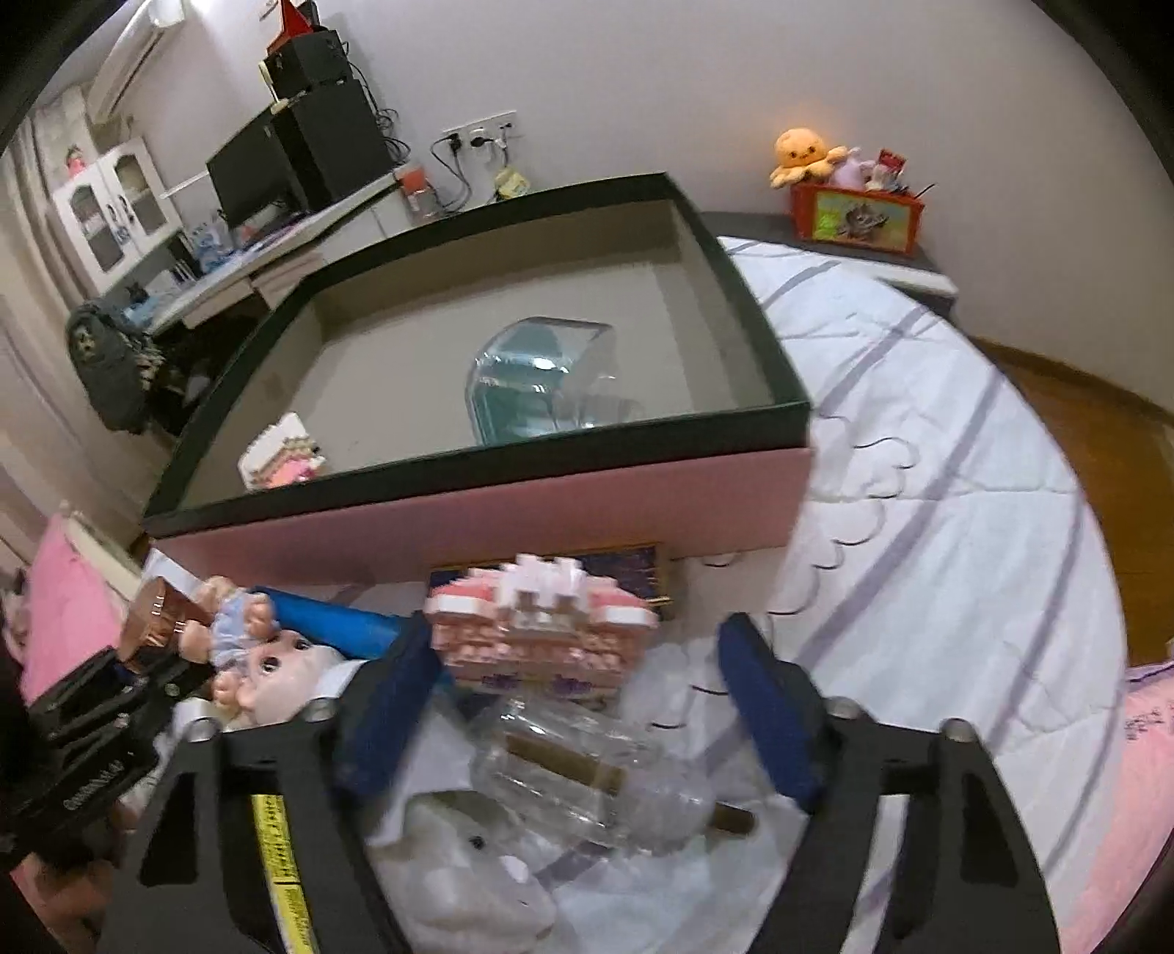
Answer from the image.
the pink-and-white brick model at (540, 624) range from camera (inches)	3
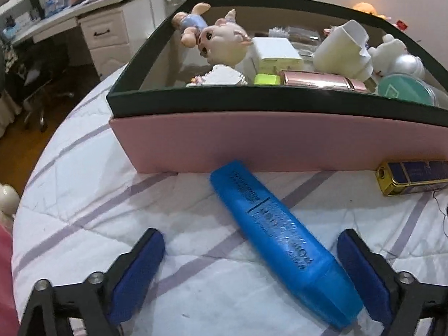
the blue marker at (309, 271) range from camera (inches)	3
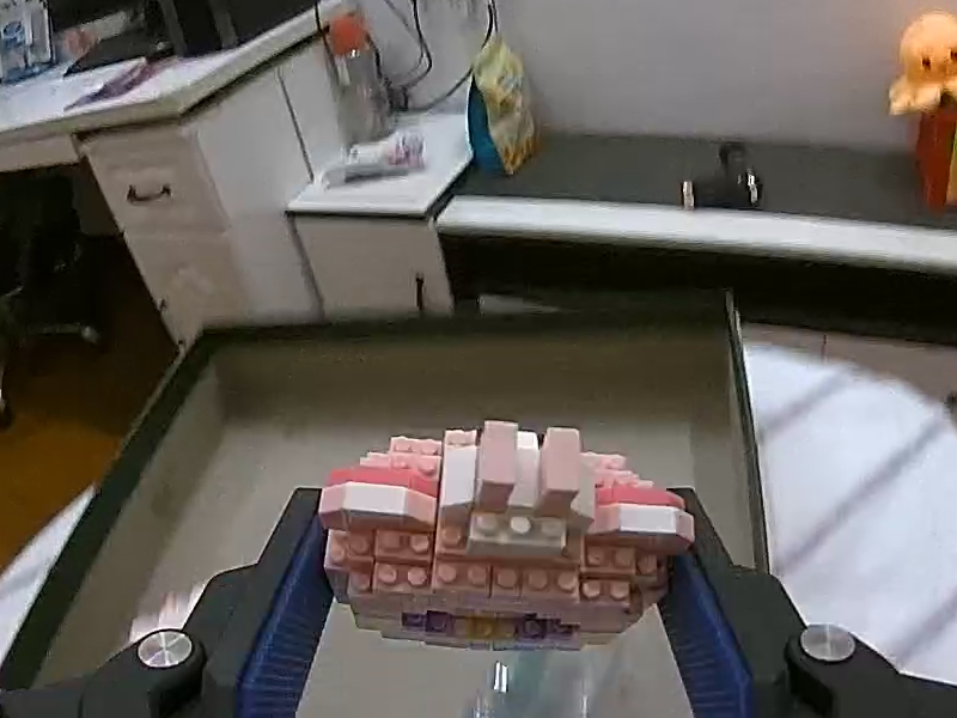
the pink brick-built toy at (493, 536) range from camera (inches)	4
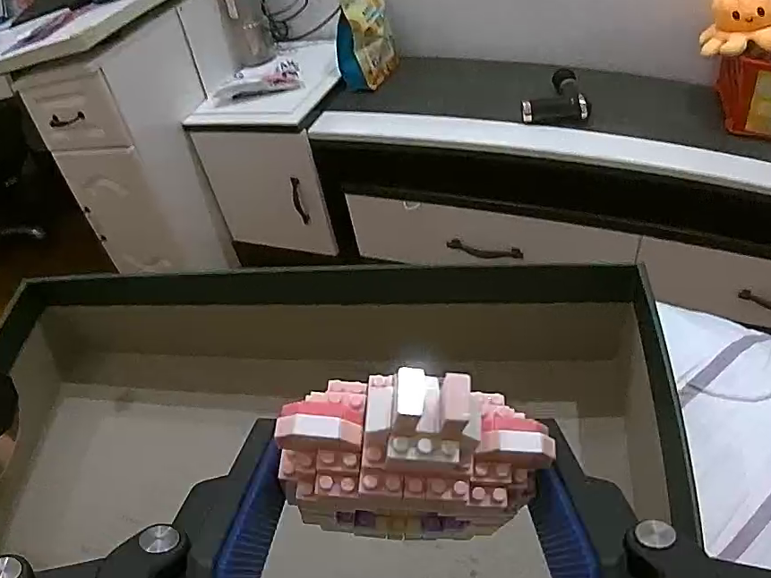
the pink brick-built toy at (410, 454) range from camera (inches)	3
